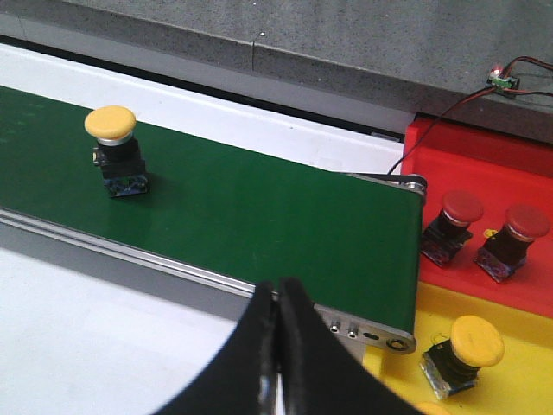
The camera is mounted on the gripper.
1. Is the point at (119, 201) or is the point at (419, 41) the farther one from the camera?
(A) the point at (119, 201)
(B) the point at (419, 41)
(B) the point at (419, 41)
2. Can you tell if the point at (86, 75) is more than 900 millimetres away from the camera?
(A) Yes
(B) No
(B) No
3. Give me the range from the camera to the point at (169, 101).
(A) 594 millimetres
(B) 279 millimetres
(C) 62 millimetres
(D) 131 millimetres
(A) 594 millimetres
4. which is nearer, the point at (474, 244) or the point at (487, 304)
(A) the point at (487, 304)
(B) the point at (474, 244)
(A) the point at (487, 304)
